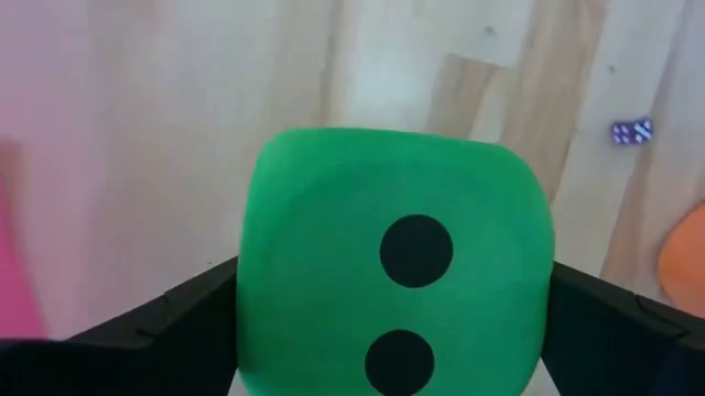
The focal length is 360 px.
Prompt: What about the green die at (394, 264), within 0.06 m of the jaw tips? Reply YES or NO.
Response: YES.

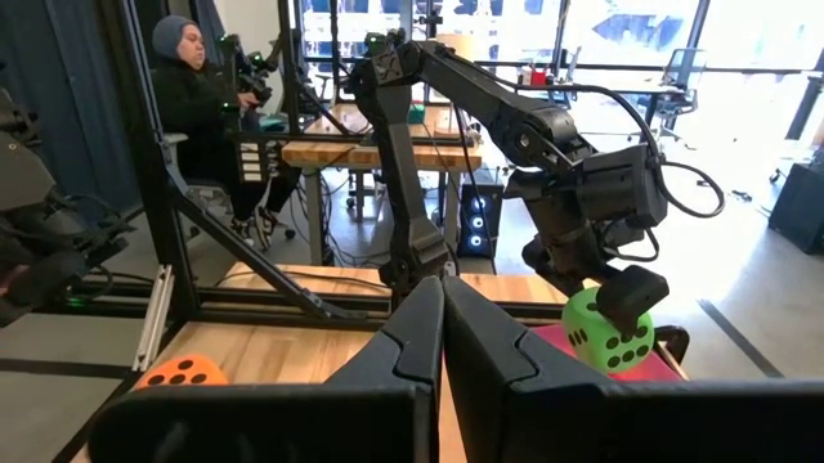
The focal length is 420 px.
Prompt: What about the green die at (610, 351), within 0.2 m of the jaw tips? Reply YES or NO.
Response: NO.

